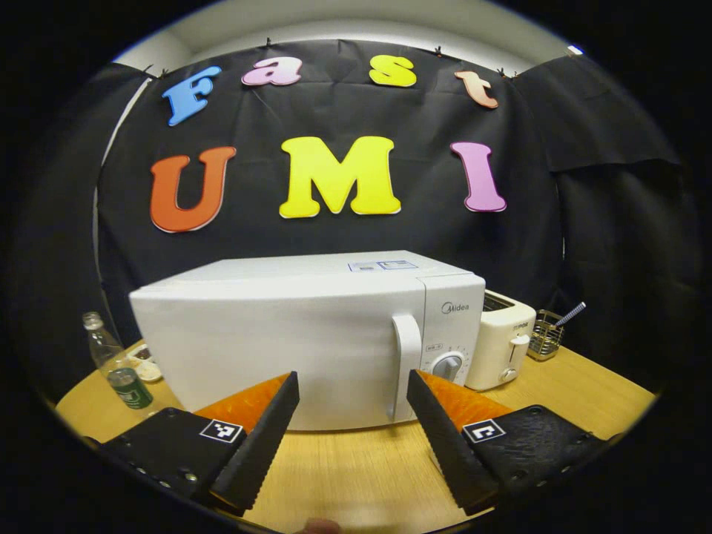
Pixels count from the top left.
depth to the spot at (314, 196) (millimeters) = 626
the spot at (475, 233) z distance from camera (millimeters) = 667
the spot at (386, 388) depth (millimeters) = 219
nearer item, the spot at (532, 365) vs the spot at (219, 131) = spot at (532, 365)
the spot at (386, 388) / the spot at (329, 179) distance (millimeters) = 595
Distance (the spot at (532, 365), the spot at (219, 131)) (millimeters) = 1094
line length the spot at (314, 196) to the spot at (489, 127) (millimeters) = 724
